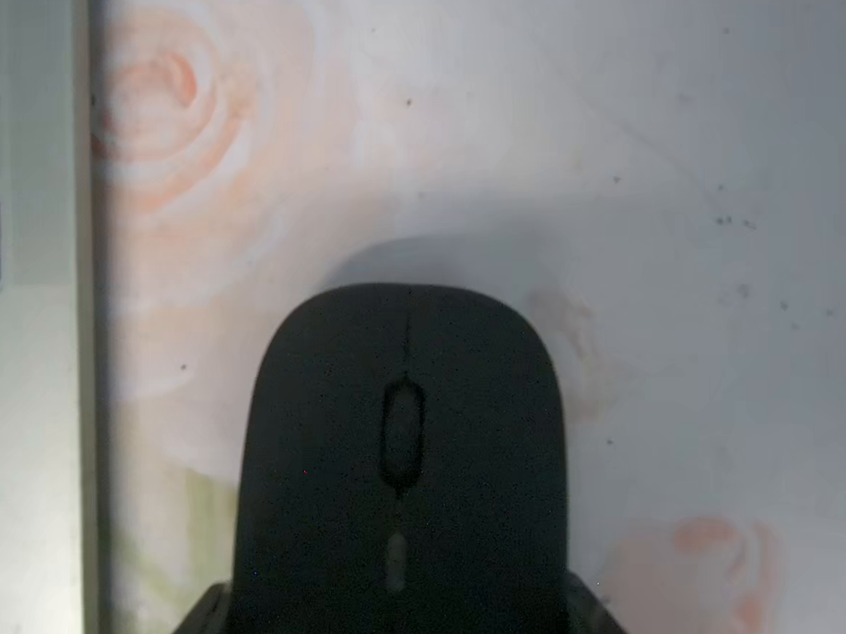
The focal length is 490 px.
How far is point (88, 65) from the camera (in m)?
0.096
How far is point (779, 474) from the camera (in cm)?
10.2
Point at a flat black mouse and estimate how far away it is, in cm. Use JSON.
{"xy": [400, 431], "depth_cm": 7.7}
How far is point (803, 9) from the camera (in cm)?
9.9
